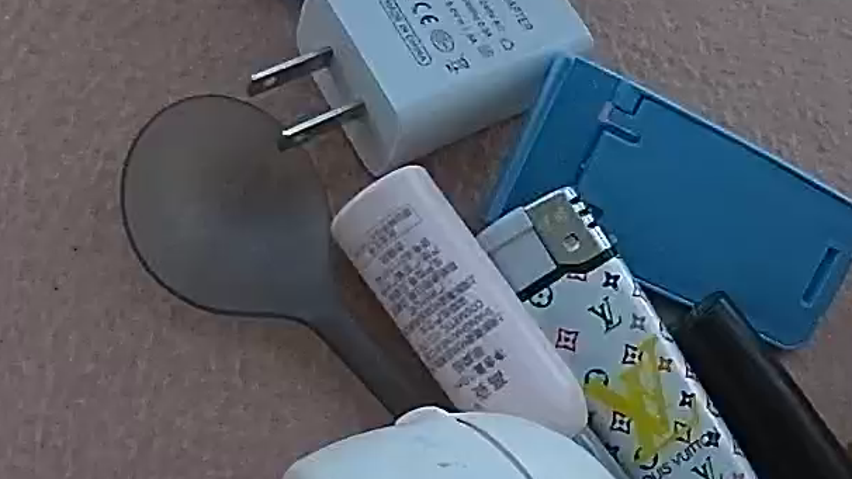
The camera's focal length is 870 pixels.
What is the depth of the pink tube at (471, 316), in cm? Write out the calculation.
Actual size ≈ 2.0 cm
Edge pixels: (418, 356), (512, 287)
Apparent size = √((512 - 418)² + (356 - 287)²) = 117 px
Depth = focal length × actual size / apparent size = 870 × 2.0 / 117 = 14.9 cm
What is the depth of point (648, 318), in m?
0.159
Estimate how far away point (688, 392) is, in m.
0.158
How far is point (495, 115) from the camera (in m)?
0.161
